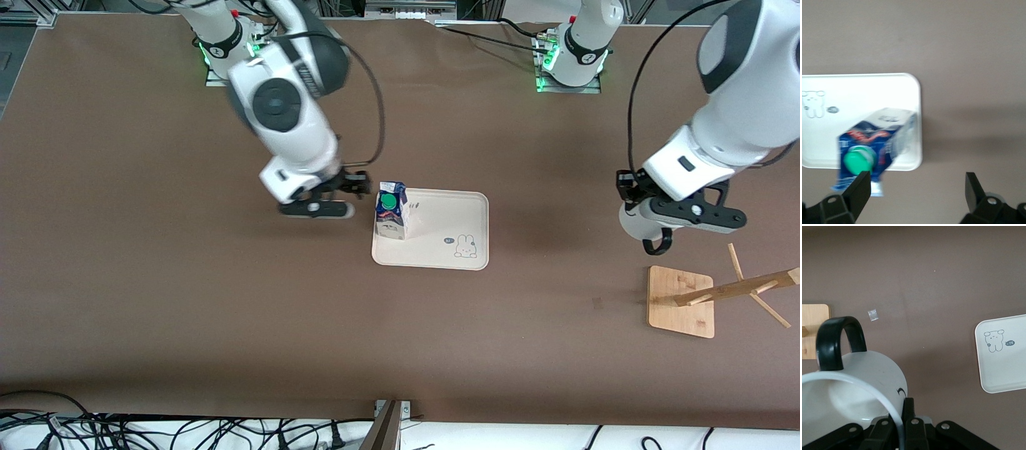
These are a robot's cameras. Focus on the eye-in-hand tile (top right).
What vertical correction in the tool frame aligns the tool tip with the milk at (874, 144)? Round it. 1 centimetre up.
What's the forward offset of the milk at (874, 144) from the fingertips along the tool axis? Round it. 7 centimetres.
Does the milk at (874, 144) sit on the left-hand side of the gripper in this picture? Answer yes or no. Yes.
